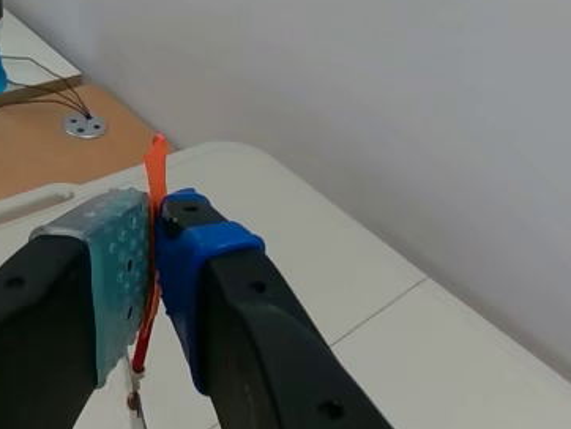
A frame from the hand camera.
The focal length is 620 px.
**Question:** Tell me the distance from the viewpoint to the spot at 492,281. Round it.
**Answer:** 0.73 metres.

**Question:** What's the depth of the spot at 530,153 in this frame? Round it.
**Answer:** 0.65 metres.

**Question:** What's the camera depth reading for the spot at 5,245? Round it.
**Answer:** 0.51 metres.

**Question:** The spot at 396,330 is how far from the camera? Round it.
**Answer:** 0.55 metres.

